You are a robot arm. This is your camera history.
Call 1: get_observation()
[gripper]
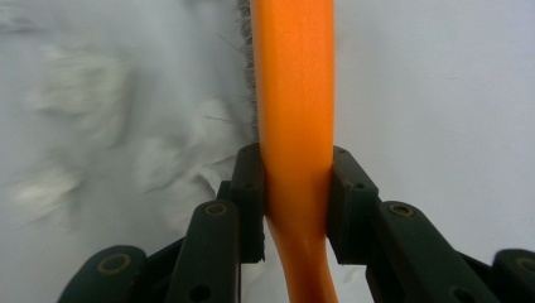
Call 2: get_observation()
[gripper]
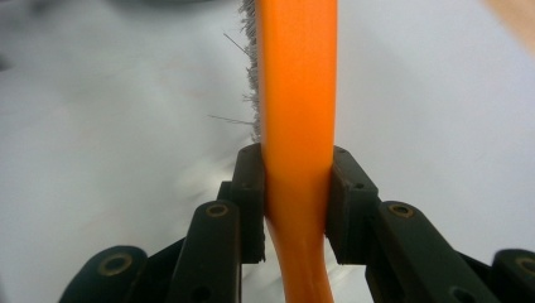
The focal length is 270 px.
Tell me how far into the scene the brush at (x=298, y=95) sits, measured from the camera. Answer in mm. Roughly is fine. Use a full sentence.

The brush at (x=298, y=95) appears at a camera distance of 81 mm.

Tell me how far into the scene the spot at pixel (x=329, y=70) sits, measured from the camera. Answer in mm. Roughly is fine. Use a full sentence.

In this image, the depth of the spot at pixel (x=329, y=70) is roughly 81 mm.

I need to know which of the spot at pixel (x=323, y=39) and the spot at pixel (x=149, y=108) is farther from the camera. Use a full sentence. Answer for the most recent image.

Of the spot at pixel (x=323, y=39) and the spot at pixel (x=149, y=108), the camera is farther from the spot at pixel (x=149, y=108).

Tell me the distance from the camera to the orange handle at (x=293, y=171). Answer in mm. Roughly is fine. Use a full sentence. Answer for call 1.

The camera is separated from the orange handle at (x=293, y=171) by 86 mm.

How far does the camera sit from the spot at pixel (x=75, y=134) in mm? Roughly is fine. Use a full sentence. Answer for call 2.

The z-distance from the camera to the spot at pixel (x=75, y=134) is 239 mm.

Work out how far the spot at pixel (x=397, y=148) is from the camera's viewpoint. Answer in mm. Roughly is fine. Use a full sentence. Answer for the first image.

From where the picture was taken, the spot at pixel (x=397, y=148) is about 168 mm away.

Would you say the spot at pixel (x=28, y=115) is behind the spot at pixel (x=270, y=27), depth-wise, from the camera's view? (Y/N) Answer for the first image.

Y

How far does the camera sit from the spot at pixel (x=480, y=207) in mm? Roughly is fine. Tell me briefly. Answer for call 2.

The spot at pixel (x=480, y=207) sits 222 mm from the camera.

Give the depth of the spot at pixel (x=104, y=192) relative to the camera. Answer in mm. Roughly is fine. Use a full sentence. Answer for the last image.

The camera is separated from the spot at pixel (x=104, y=192) by 227 mm.

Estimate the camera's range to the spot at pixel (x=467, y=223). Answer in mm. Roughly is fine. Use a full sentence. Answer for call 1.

The estimated depth of the spot at pixel (x=467, y=223) from the camera is 175 mm.

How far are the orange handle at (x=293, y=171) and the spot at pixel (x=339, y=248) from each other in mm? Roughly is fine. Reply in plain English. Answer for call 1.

Straight-line distance, the orange handle at (x=293, y=171) to the spot at pixel (x=339, y=248): 27 mm.

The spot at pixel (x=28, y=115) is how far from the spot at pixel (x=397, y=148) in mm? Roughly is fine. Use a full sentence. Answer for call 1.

The vector from the spot at pixel (x=397, y=148) to the spot at pixel (x=28, y=115) has a length of 208 mm.

